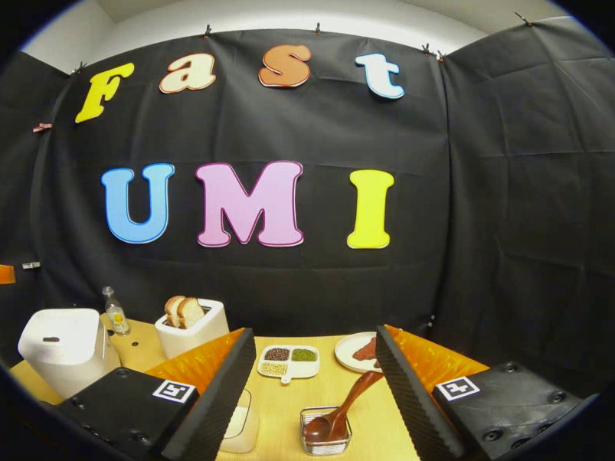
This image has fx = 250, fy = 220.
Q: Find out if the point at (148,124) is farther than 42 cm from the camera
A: yes
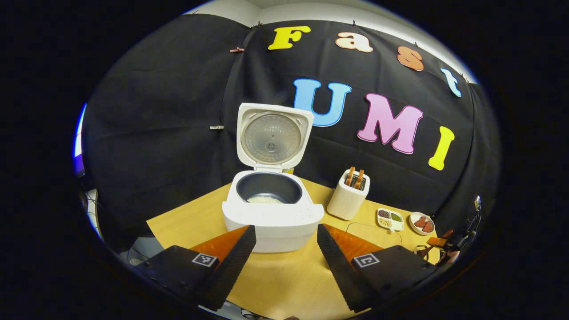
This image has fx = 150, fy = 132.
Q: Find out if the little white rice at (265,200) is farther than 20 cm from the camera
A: yes
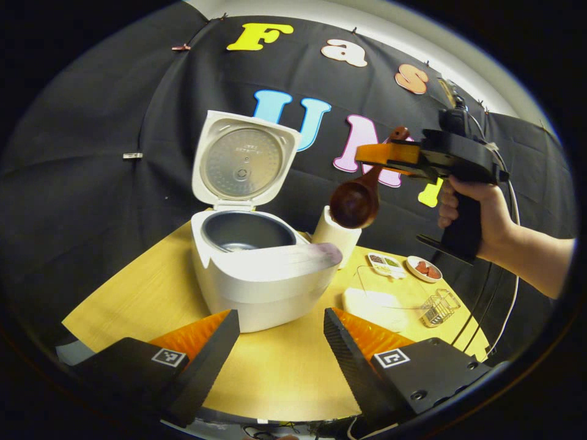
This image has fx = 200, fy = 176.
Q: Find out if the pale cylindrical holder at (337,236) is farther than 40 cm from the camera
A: yes
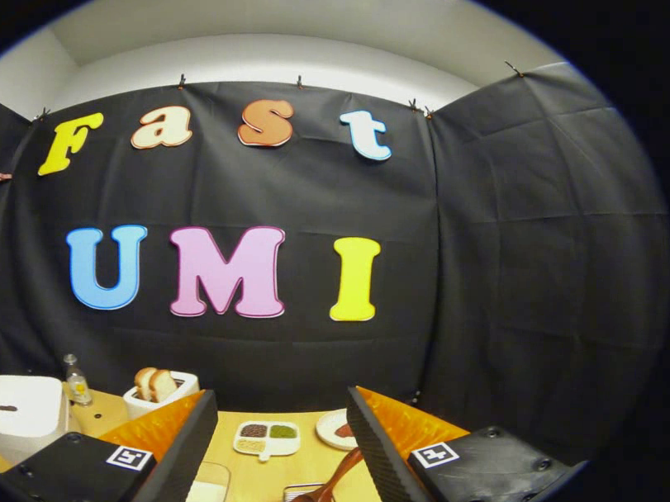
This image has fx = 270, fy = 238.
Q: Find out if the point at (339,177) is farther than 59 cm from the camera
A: yes
